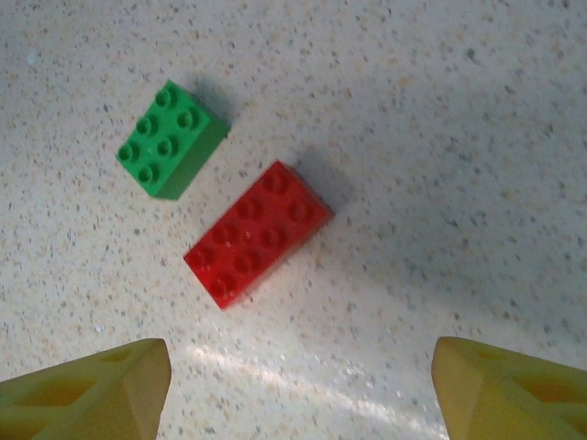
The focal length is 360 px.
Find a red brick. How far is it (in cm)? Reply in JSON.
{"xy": [259, 234], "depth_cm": 15.0}
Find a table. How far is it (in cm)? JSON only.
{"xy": [459, 137], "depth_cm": 14.4}
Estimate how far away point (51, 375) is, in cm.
7.1
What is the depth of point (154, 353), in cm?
8.5
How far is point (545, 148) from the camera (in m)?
0.14
